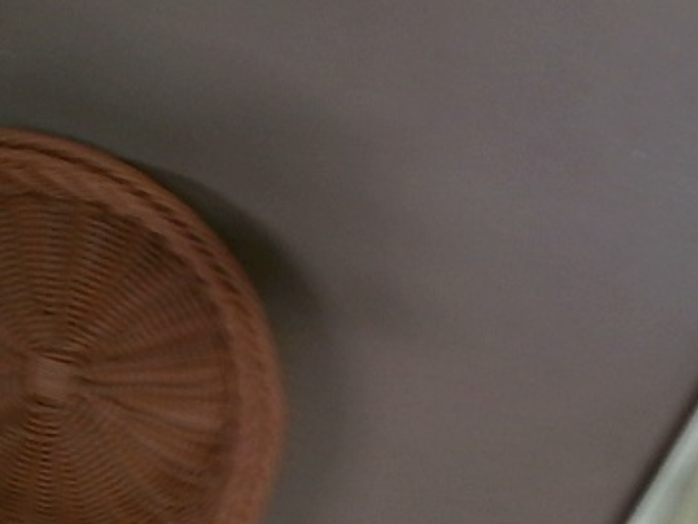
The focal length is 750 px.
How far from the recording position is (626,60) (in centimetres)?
40.6

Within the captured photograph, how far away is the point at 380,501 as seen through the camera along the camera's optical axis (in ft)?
1.549

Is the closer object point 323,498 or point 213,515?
point 213,515

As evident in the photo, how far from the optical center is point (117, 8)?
446 mm

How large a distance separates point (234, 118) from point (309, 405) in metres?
0.180

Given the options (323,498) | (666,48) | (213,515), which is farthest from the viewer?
(323,498)

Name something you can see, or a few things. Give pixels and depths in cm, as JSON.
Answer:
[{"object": "reddish-brown basket", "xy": [33, 367], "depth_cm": 47.6}]

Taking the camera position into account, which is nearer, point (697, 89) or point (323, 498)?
point (697, 89)

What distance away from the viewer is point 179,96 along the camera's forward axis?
449 mm

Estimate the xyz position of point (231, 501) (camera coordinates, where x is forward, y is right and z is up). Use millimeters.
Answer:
(432, -66, -136)

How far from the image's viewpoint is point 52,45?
0.455 m

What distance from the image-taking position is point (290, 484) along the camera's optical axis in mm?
478

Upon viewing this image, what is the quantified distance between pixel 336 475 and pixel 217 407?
0.085m

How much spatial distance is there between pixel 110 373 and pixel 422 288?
196 millimetres

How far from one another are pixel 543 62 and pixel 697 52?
0.087 metres

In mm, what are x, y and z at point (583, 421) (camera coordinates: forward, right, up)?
(444, 145, -98)

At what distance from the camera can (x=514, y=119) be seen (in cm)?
42.2

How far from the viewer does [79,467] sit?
482 mm
